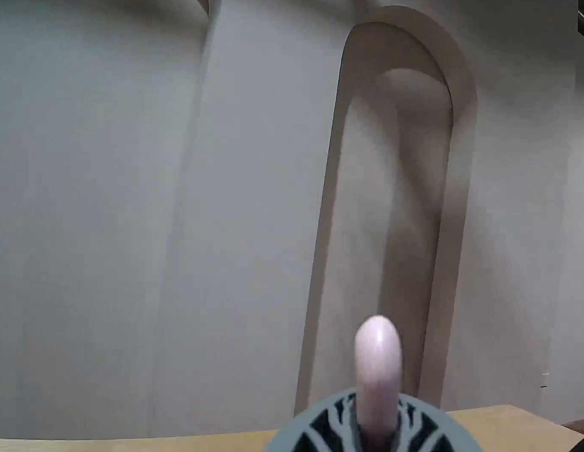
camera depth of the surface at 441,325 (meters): 2.2
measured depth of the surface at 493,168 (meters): 2.2
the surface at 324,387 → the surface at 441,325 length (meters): 0.8
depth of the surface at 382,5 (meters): 1.9
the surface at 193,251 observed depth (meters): 1.7
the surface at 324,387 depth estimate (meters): 2.0
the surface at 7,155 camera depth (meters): 1.5
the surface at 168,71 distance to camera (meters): 1.7
